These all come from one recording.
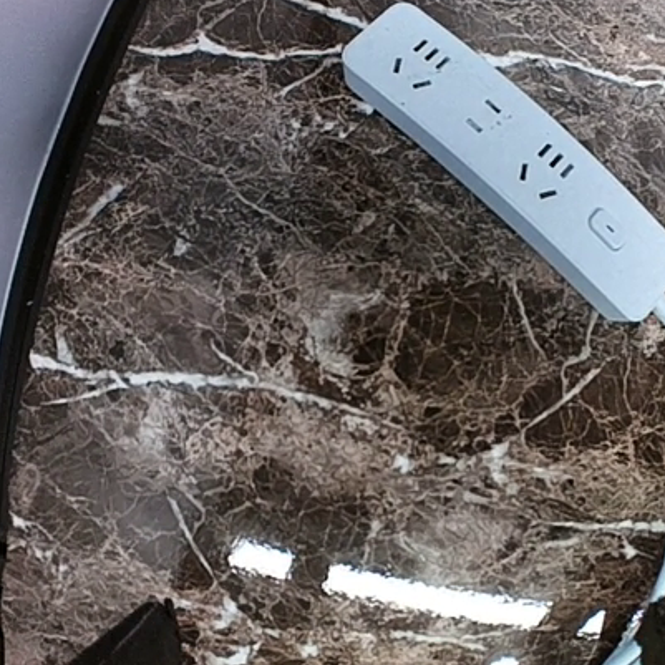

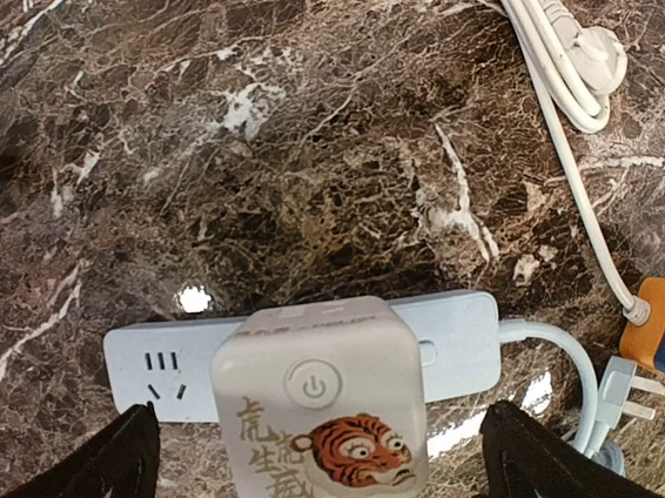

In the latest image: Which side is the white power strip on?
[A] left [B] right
[A] left
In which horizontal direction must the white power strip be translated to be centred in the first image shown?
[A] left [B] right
[A] left
